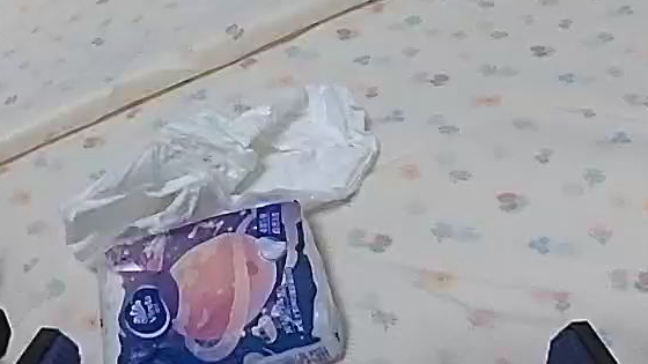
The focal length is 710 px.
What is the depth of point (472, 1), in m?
0.326
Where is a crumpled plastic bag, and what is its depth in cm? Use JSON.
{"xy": [241, 153], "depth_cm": 25.0}
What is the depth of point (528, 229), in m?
0.228
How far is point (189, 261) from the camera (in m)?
0.218
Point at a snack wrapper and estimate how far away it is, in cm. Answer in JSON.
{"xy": [223, 303], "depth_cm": 20.5}
